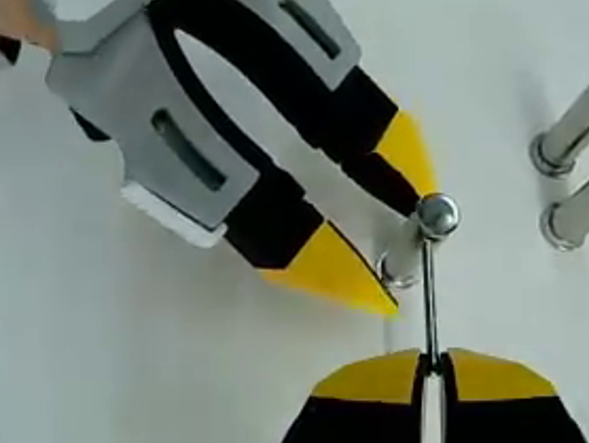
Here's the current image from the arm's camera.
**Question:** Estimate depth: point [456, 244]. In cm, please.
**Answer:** Approximately 19 cm.

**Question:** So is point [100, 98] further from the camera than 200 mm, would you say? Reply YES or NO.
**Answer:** NO

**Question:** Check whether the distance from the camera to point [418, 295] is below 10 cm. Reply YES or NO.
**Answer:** NO

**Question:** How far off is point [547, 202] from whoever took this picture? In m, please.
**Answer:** Somewhere near 0.19 m.

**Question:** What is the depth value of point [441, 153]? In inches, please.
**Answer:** I'd estimate 8 in.

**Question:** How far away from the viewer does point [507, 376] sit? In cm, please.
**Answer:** Looks like 9 cm.

